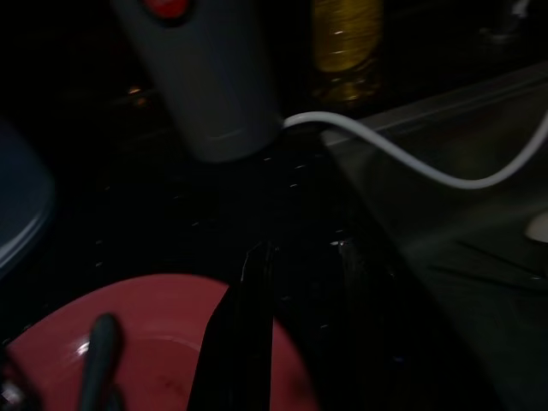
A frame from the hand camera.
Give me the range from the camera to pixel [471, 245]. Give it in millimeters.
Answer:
483 mm.
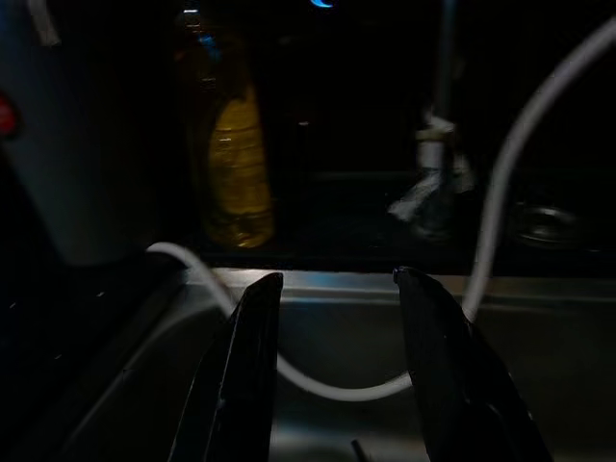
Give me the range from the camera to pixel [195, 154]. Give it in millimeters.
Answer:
404 mm.
